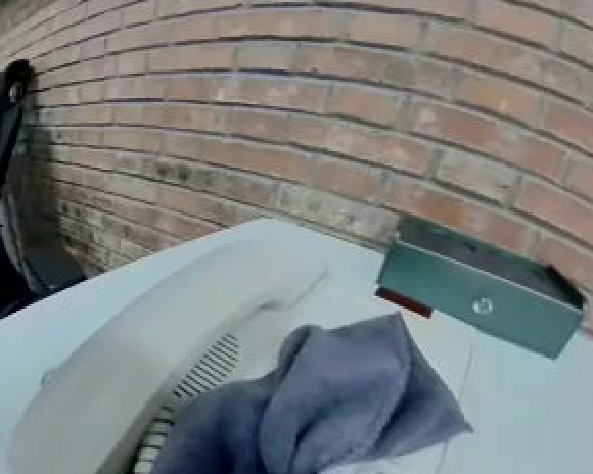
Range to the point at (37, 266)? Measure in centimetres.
In this image, the depth of the point at (37, 266) is roughly 49.7 cm.
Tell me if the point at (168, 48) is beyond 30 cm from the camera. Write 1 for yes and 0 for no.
1
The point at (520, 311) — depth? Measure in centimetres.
Looking through the camera, the point at (520, 311) is about 29.4 cm away.
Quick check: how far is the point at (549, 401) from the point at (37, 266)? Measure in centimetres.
From the point at (549, 401) to the point at (37, 266) it is 80.6 cm.
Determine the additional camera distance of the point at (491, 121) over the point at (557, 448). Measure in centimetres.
Behind the point at (557, 448), at a greater camera distance, sits the point at (491, 121), by 23.4 cm.
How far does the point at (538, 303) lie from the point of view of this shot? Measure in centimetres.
The distance between the camera and the point at (538, 303) comes out to 28.5 cm.
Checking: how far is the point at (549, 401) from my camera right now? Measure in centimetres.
From the viewpoint of this photo, the point at (549, 401) is 22.2 cm away.
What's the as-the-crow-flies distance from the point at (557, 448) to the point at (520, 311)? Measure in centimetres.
The estimated distance from the point at (520, 311) to the point at (557, 448) is 15.5 cm.
